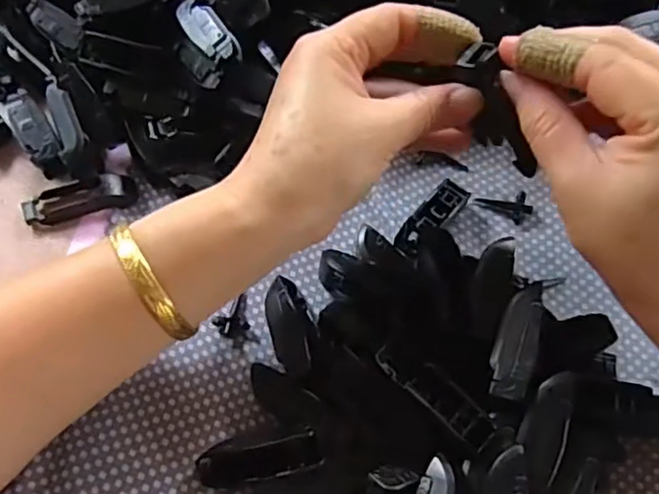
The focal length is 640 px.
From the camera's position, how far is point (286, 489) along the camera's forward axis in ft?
0.899

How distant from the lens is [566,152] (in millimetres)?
241

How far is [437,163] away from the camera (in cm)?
36.4

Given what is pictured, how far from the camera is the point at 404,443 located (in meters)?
0.269

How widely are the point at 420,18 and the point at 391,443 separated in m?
0.177

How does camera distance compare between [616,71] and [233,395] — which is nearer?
[616,71]

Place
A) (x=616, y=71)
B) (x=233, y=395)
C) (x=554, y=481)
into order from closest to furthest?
(x=616, y=71) < (x=554, y=481) < (x=233, y=395)

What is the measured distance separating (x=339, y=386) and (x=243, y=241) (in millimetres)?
88

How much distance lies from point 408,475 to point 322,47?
0.174 metres

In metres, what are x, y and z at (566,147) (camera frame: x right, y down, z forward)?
(0.089, -0.038, 0.241)

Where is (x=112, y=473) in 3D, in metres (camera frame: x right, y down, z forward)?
(-0.095, 0.099, 0.282)

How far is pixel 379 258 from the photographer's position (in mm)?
318

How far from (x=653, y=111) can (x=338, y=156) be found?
109 mm

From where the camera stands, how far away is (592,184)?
23.4 cm

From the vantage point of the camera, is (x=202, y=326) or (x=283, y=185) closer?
(x=283, y=185)

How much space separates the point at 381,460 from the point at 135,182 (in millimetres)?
195

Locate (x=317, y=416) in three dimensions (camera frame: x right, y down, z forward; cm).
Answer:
(-0.5, 7.5, 28.5)

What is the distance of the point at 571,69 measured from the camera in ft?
0.763

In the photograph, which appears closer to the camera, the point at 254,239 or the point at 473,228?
the point at 254,239

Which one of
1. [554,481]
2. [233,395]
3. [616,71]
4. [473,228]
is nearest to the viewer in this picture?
[616,71]

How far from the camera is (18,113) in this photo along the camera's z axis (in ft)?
1.136

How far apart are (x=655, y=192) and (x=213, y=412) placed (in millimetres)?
206

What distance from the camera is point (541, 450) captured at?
10.13 inches
